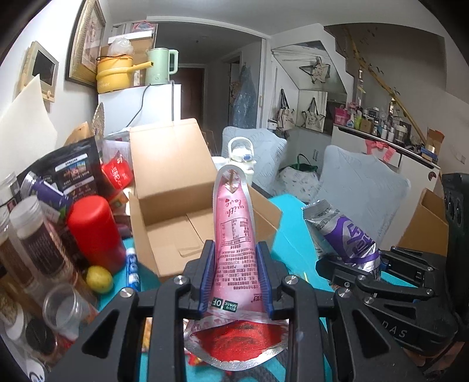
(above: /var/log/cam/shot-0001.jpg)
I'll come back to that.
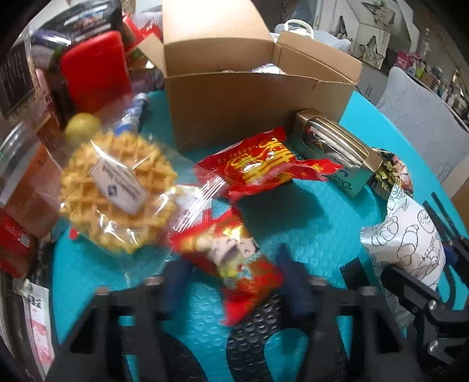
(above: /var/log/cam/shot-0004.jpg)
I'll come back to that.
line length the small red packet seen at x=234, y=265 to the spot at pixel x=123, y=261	9.0cm
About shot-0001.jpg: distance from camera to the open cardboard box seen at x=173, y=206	45.7cm
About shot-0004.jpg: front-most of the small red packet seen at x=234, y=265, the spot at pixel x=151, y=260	the small red packet seen at x=234, y=265
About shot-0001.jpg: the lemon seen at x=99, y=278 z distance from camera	24.0cm
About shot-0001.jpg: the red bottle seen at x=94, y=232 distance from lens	24.4cm
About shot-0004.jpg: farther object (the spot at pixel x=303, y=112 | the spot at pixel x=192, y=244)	the spot at pixel x=303, y=112
